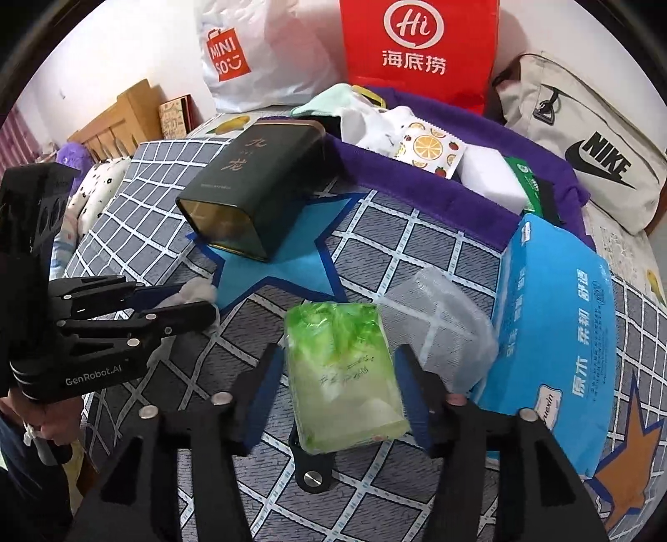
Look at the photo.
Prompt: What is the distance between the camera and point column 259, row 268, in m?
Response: 0.193 m

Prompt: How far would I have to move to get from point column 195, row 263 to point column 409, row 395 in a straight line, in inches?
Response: 7.9 in

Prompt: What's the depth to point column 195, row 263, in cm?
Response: 20.2 cm

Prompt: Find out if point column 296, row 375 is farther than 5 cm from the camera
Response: yes

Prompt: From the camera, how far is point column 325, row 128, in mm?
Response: 232 mm

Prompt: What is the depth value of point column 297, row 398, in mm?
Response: 107 mm

